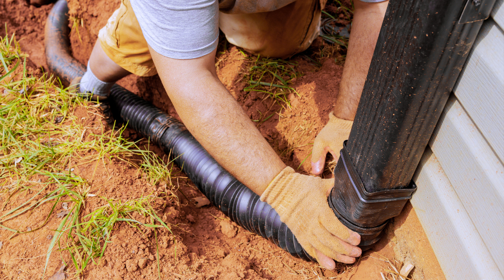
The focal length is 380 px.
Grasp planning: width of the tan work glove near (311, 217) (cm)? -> 11.1
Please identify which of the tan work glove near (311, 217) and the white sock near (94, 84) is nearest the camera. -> tan work glove
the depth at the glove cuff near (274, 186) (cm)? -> 65.4
